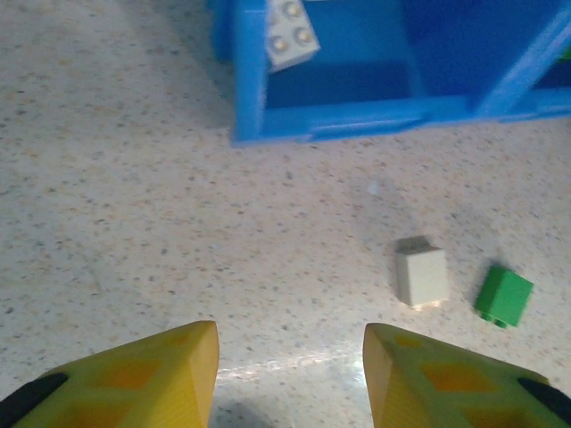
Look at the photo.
What's the approach-axis offset to the cream brick at (421, 277) from the fingertips?
=> About 0.135m.
TCP to the blue tray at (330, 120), side/vertical/depth components?
=> Right 0.021m, up 0.033m, forward 0.121m.
How far do I need to slide sideways to line up with the green brick at (504, 297)?
=> Right 0.167m.
Give the depth of the green brick at (504, 297) relative to the camera.
=> About 0.268m.
